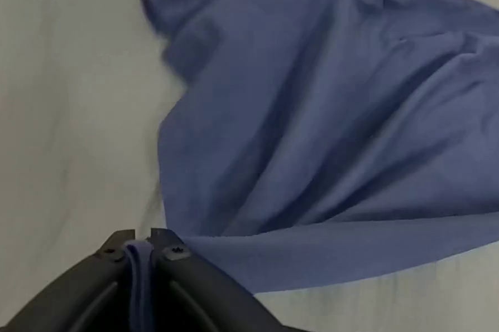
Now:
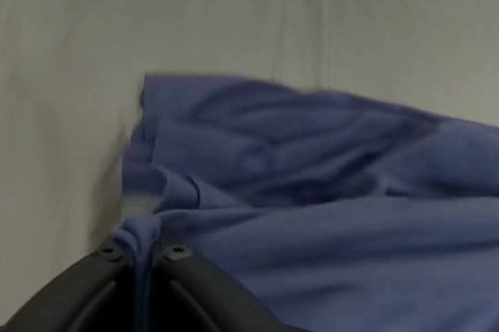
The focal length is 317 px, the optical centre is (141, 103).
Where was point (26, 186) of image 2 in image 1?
[66, 52]
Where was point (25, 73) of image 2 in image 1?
out of view
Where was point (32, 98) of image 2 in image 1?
[67, 5]
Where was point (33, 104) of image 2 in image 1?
[68, 8]
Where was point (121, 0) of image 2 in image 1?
out of view
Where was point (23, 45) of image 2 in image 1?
out of view
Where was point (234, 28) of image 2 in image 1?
out of view
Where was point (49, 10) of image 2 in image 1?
out of view
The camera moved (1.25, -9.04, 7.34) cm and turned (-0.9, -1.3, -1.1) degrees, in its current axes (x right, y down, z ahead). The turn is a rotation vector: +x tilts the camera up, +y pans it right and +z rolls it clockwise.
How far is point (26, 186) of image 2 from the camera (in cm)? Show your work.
In image 1: (66, 52)
Lens distortion: too large to triangulate
Depth: about 16.5 cm
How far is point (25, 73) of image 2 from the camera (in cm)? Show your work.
In image 1: out of view, so can't triangulate
Depth: about 21.0 cm
